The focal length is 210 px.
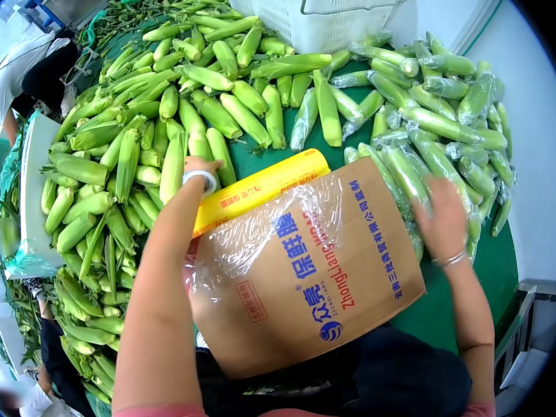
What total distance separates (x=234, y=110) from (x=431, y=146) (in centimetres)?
53.3

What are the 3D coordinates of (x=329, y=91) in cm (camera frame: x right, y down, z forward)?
(15.0, -32.4, 52.2)

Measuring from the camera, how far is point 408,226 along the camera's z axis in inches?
16.37

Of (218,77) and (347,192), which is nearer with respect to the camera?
(347,192)

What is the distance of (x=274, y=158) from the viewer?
23.35 inches

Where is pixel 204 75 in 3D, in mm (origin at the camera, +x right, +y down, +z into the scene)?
(-211, -403, 526)

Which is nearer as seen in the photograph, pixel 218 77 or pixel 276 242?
pixel 276 242

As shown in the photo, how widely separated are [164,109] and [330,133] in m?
0.487

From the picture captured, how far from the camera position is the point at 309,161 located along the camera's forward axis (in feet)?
1.615

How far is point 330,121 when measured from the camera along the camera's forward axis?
0.540 meters

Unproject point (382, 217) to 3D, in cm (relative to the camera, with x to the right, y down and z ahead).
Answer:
(18.8, 1.6, 35.3)

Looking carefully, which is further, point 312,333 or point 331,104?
point 331,104

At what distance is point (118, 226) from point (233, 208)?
1.148ft

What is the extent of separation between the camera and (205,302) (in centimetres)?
33.5

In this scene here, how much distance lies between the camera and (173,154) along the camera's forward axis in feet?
1.609

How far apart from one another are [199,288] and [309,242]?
8.14 inches

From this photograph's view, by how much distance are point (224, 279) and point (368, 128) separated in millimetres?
580

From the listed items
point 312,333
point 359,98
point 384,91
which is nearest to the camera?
point 312,333

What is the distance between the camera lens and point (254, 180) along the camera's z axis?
0.472 m

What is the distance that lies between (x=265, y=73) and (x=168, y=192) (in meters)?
0.434

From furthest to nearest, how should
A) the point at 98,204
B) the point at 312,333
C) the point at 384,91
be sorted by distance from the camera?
the point at 384,91
the point at 98,204
the point at 312,333

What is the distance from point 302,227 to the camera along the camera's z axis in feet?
1.162

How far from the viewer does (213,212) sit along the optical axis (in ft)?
1.473
